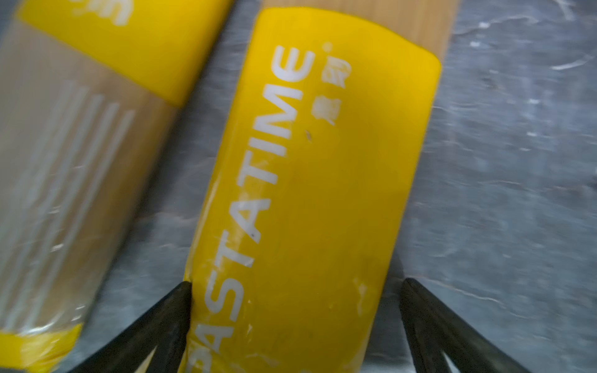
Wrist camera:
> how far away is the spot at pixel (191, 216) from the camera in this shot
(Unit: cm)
10.3
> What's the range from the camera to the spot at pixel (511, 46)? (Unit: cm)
9.9
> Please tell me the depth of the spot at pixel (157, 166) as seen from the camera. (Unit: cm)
10.5
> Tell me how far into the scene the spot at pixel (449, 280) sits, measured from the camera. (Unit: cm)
9.6
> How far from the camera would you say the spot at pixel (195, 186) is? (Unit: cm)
10.4
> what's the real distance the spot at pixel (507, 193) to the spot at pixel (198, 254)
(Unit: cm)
13.7
